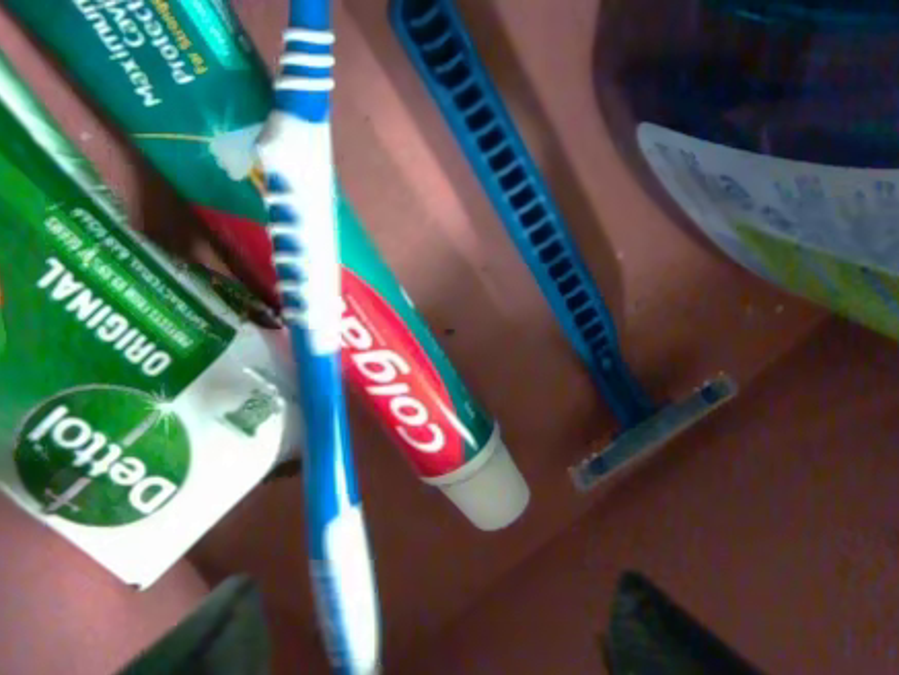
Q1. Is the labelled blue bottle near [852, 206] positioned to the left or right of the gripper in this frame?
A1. right

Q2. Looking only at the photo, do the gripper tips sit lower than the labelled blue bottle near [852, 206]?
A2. yes

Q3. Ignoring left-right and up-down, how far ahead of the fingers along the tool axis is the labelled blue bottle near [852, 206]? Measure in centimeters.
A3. 1.4

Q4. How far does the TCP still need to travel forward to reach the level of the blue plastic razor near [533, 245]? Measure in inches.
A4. 2.9

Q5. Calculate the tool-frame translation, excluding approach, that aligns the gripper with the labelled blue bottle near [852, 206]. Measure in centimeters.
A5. right: 5.3; up: 5.4

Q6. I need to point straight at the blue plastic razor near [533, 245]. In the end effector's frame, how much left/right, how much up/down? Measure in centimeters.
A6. right: 2.1; up: 3.3

